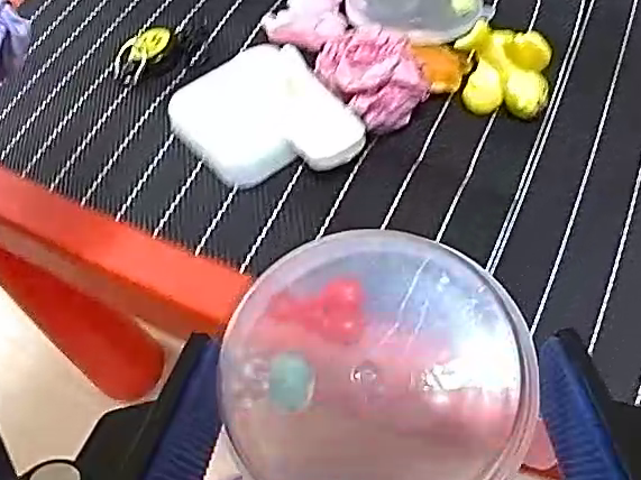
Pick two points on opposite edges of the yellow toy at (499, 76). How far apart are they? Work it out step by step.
True size ≈ 3.1 cm
Edge pixels: (497, 107), (504, 30)
Size in the image = √((504 − 497)² + (107 − 30)²) = 77 px
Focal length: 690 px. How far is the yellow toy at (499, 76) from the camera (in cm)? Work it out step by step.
Distance from the camera = focal length × true size ÷ size in the image = 690 × 3.1 ÷ 77 = 27.8 cm
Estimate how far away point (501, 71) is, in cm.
26.5
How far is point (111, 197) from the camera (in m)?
0.27
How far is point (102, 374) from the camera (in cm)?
65.3
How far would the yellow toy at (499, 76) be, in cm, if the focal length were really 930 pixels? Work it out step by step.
Distance from the camera = focal length × true size ÷ size in the image = 930 × 3.1 ÷ 77 = 37.4 cm
